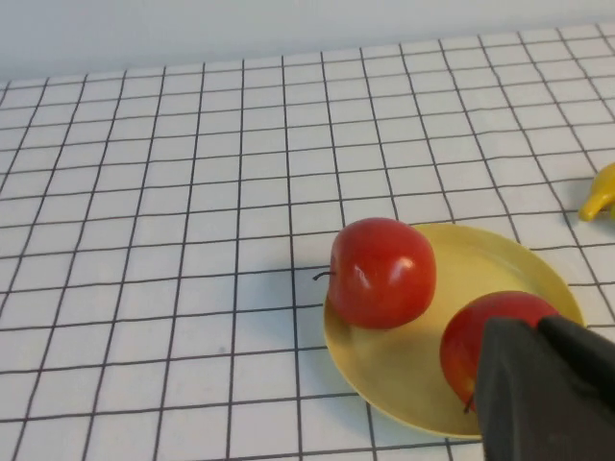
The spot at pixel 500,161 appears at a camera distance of 56 cm.
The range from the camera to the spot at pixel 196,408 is 41 cm.
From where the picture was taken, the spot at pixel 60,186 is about 59 cm away.
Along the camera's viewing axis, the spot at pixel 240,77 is 70 cm out.
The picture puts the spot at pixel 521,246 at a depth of 46 cm.
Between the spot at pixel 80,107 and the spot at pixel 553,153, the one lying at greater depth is the spot at pixel 80,107.
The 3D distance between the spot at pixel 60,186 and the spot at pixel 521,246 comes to 44 cm.
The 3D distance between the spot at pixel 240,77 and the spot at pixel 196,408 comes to 43 cm.
